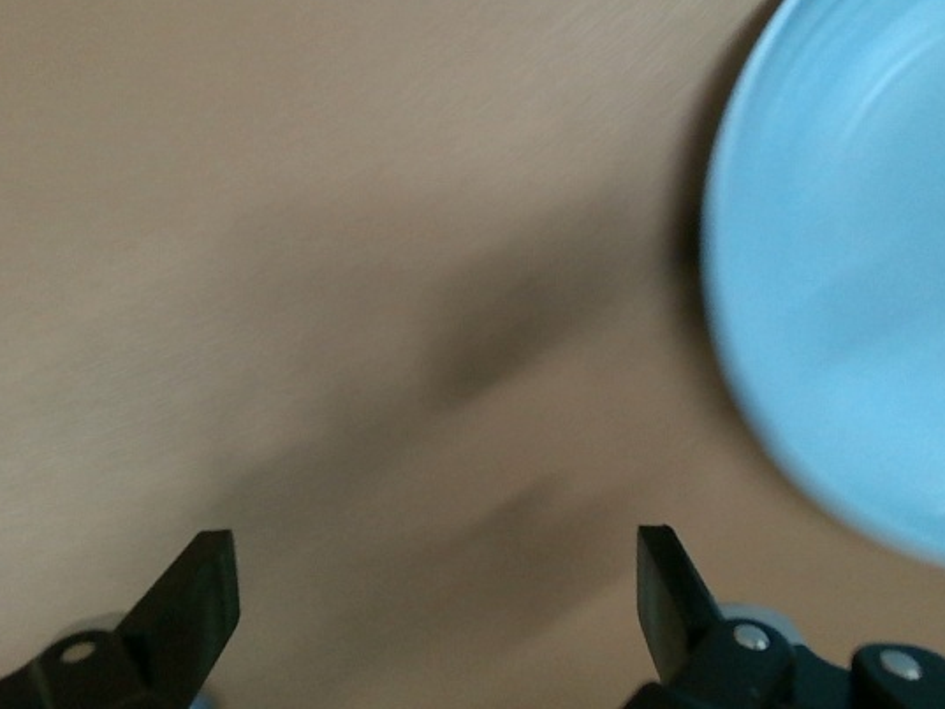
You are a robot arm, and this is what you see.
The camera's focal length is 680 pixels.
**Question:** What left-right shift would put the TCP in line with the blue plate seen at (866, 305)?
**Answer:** 12.4 cm right

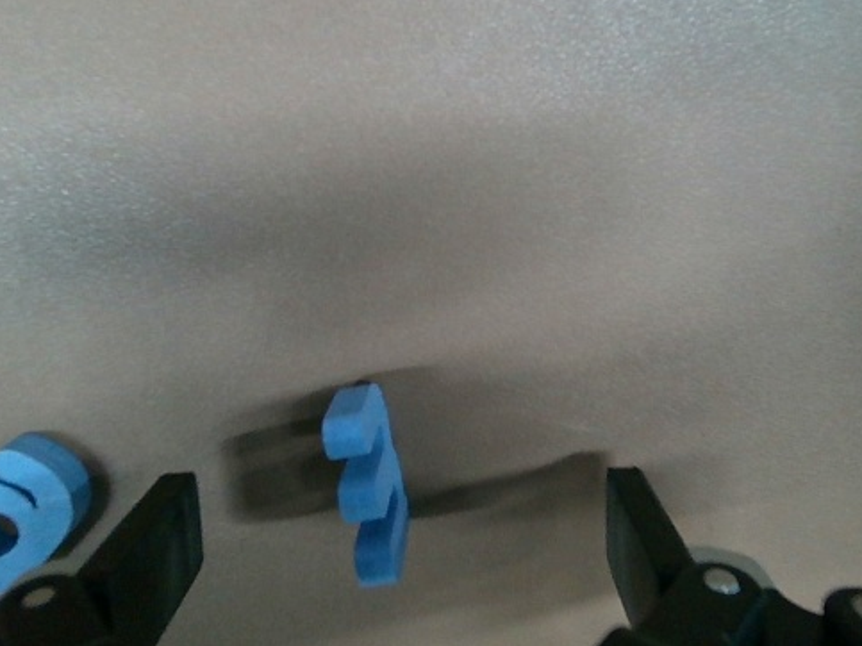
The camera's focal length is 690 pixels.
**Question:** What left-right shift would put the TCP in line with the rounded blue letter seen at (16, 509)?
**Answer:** 8.4 cm left

